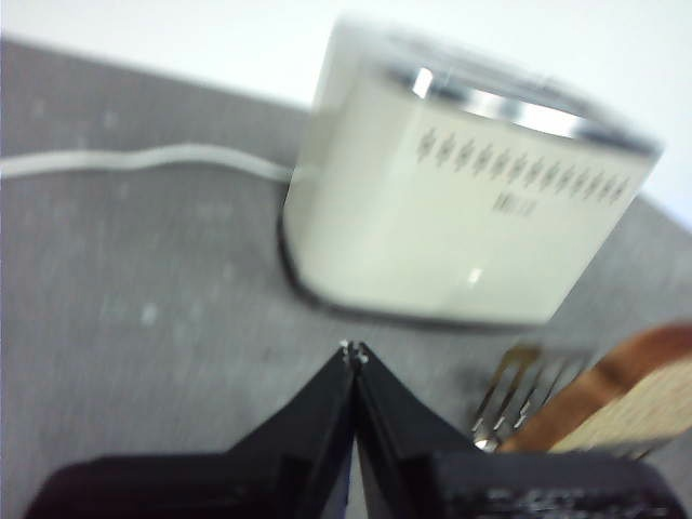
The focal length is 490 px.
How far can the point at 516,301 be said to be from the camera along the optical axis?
397 millimetres

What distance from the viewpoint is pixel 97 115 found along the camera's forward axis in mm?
525

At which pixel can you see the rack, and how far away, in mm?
(518, 393), 374 mm

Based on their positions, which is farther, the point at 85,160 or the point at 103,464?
the point at 85,160

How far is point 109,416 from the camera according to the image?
0.25 metres

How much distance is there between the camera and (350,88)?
0.989ft

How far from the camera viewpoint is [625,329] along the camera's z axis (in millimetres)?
518

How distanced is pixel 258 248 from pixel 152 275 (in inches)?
3.73

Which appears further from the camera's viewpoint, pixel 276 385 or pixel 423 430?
pixel 276 385

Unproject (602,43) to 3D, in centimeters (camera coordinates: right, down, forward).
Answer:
(41.4, -36.1, 82.2)

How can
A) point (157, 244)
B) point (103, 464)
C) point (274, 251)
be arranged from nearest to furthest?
point (103, 464) → point (157, 244) → point (274, 251)

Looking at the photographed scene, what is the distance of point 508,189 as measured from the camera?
1.062 feet

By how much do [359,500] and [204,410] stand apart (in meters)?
0.10

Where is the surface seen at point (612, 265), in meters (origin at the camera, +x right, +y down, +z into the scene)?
(0.340, 0.007, 0.650)

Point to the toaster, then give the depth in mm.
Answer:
(454, 216), 328 mm

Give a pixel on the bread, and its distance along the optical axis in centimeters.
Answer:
[633,395], 22.6 centimeters

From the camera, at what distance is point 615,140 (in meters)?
0.33

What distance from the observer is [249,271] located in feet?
1.27

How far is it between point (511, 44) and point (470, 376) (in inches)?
24.13

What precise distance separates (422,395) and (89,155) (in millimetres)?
365
